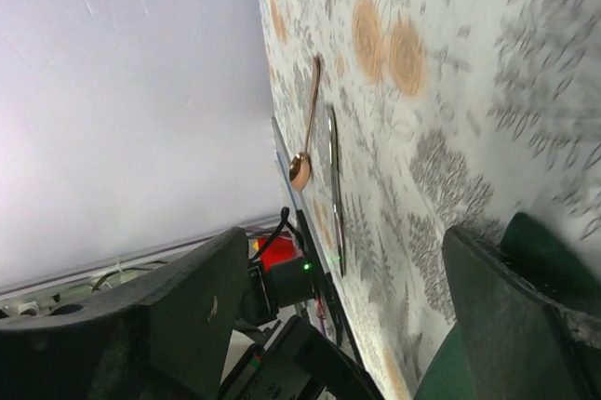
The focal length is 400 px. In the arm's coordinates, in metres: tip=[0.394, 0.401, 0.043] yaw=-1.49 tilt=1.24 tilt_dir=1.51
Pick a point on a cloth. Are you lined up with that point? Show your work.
Cloth: at (528, 88)
Where the gripper would land, going straight down: (438, 205)
Offset right in the image ≈ 0.026 m
Offset up in the image ≈ 0.065 m
Image right, in the arm's axes = (cos(yaw), sin(yaw)) = (cos(-1.49), sin(-1.49)) = (0.081, -0.997)
Image up, in the arm's axes = (-sin(yaw), cos(yaw)) = (0.997, 0.081)
Move = offset right × image right + offset up × image up = 0.026 × (0.081, -0.997) + 0.065 × (0.997, 0.081) = (0.067, -0.021) m
Target = tip + move = (0.394, 0.401) + (0.067, -0.021) = (0.461, 0.380) m
Distance to move = √(0.067² + (-0.021)²) = 0.070 m
Lined up (within 0.02 m)? 0.070 ≥ 0.02, so no
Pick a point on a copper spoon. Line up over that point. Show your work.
Copper spoon: at (301, 160)
Where the gripper would land, going straight down: (438, 205)
Offset right in the image ≈ -0.246 m
Offset up in the image ≈ -0.165 m, ignoring height (the point only appears above the landing spot because of the viewpoint)
Image right, in the arm's axes = (cos(yaw), sin(yaw)) = (cos(-1.49), sin(-1.49)) = (0.081, -0.997)
Image up, in the arm's axes = (-sin(yaw), cos(yaw)) = (0.997, 0.081)
Move = offset right × image right + offset up × image up = -0.246 × (0.081, -0.997) + (-0.165) × (0.997, 0.081) = (-0.184, 0.232) m
Target = tip + move = (0.394, 0.401) + (-0.184, 0.232) = (0.210, 0.633) m
Distance to move = √((-0.184)² + 0.232²) = 0.296 m
Lined up before the move (within 0.02 m)? 0.296 ≥ 0.02, so no
